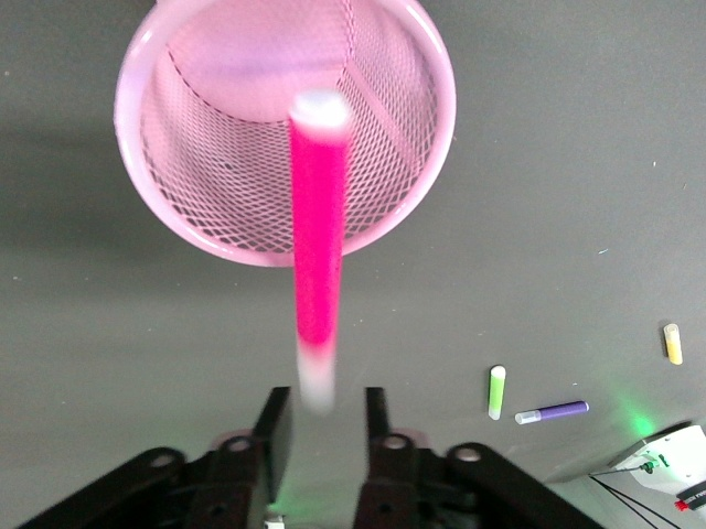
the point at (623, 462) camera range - 99.9 cm
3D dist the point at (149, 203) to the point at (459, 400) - 47.0 cm
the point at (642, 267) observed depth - 40.6 cm
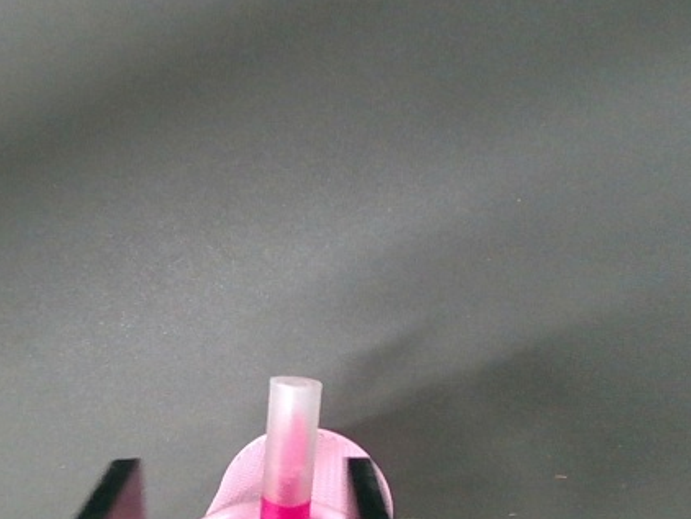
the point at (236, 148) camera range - 29.3 cm
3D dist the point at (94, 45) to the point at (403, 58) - 14.5 cm
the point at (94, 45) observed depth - 29.3 cm
